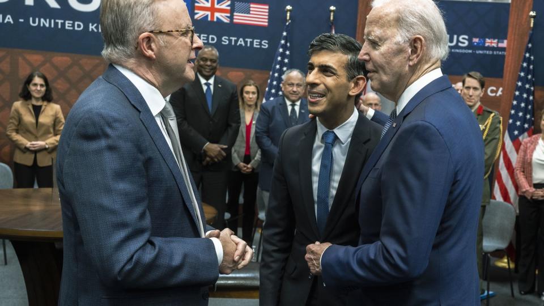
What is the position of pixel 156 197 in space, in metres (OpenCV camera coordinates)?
(-0.29, 0.11, 1.42)

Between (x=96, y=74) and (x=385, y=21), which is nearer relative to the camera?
(x=385, y=21)

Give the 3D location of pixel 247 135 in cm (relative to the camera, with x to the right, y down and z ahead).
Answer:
(-26, -19, 625)

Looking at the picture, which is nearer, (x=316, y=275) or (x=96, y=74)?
(x=316, y=275)

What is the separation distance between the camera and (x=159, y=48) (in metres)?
1.51

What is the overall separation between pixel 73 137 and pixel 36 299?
2.09 meters

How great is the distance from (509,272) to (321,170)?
11.9ft

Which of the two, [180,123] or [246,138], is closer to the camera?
[180,123]

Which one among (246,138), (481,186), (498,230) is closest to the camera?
(481,186)

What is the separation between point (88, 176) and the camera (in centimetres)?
131

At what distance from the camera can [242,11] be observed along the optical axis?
6.98m

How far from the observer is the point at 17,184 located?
20.0 feet

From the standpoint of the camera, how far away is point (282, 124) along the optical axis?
5629 mm

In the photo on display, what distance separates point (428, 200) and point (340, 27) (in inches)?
232

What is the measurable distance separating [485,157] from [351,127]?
11.1 ft

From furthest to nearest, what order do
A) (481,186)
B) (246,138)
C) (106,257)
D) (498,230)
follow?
1. (246,138)
2. (498,230)
3. (481,186)
4. (106,257)

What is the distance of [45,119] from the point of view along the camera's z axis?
19.8 ft

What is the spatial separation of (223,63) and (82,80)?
171cm

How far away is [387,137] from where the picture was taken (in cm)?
159

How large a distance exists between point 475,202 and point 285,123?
4.17m

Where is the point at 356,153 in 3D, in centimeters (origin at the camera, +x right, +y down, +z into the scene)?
(30, 0, 205)

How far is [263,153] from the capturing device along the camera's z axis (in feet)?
18.4

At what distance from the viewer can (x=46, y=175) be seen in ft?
19.7
